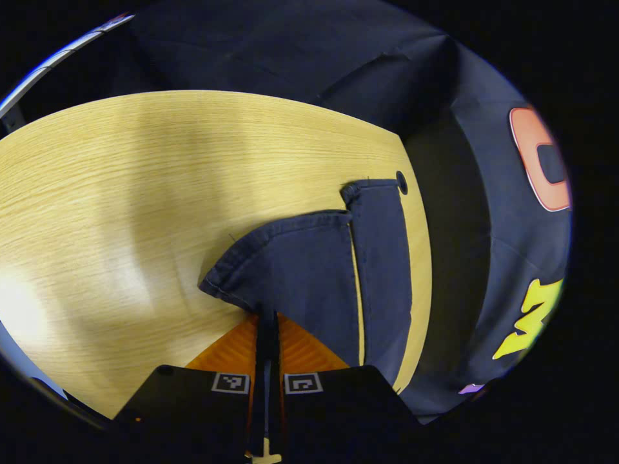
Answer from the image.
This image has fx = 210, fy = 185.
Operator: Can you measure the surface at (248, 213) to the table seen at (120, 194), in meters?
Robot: 0.100 m
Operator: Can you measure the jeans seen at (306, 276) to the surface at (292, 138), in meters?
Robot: 0.158 m
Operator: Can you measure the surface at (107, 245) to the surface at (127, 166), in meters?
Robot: 0.064 m
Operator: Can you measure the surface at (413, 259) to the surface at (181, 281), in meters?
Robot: 0.402 m
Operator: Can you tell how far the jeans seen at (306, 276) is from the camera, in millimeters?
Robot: 181 mm
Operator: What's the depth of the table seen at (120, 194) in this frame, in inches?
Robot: 3.6 in
